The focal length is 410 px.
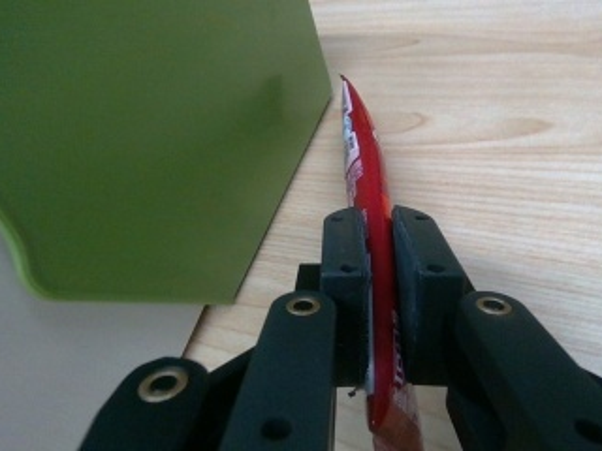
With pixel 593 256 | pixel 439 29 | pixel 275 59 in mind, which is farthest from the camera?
pixel 439 29

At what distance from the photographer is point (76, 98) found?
0.087 m

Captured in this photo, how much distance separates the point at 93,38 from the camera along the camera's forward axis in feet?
0.291

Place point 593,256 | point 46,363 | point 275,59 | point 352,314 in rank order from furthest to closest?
point 275,59 > point 593,256 > point 46,363 > point 352,314

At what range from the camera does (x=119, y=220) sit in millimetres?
101

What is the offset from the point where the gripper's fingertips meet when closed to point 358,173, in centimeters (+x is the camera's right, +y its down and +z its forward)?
(0.1, -2.3, 2.2)

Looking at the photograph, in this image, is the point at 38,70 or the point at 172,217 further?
the point at 172,217

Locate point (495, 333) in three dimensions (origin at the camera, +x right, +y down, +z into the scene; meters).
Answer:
(0.030, 0.017, 0.061)

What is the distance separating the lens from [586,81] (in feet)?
0.547

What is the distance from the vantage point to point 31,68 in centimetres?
7.9

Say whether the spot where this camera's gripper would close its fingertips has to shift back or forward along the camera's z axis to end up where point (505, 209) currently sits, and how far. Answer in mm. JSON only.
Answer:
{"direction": "forward", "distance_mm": 31}

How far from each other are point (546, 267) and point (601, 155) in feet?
0.181

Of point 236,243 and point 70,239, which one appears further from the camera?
point 236,243

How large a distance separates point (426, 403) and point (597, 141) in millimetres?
122

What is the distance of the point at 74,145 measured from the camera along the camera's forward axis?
0.089m

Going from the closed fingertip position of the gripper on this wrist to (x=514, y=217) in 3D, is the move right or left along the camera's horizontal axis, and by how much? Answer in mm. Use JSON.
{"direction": "right", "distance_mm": 58}

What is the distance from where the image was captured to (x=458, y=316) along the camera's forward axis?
69mm

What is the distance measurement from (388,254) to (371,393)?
32mm

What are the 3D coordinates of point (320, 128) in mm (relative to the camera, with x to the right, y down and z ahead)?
(10, -47, 196)

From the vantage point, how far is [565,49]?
182mm

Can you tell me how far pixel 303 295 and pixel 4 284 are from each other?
0.196ft

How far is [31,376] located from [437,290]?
0.089m

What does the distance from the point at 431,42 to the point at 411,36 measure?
0.014 m

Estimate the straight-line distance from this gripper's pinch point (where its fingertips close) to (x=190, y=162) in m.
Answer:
0.056

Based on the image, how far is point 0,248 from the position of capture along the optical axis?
8.3 cm

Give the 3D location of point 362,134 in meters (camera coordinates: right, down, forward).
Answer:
(0.024, -0.035, 0.154)

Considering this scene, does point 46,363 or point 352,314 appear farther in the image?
point 46,363
